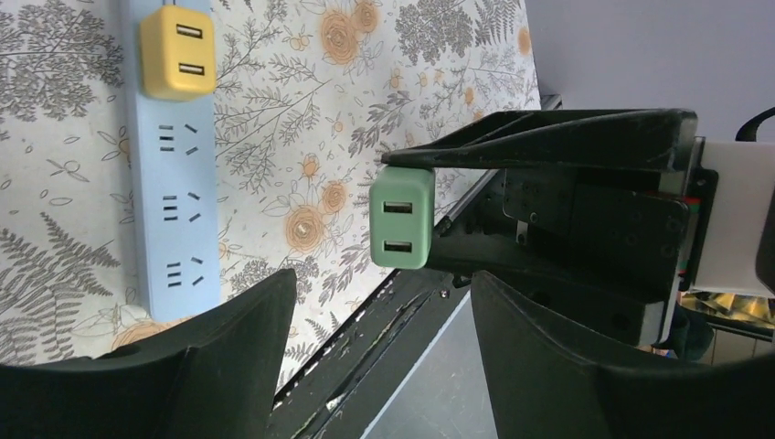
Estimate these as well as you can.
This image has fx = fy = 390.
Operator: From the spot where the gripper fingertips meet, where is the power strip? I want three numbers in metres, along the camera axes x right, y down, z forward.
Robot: [-0.129, -0.076, 0.084]
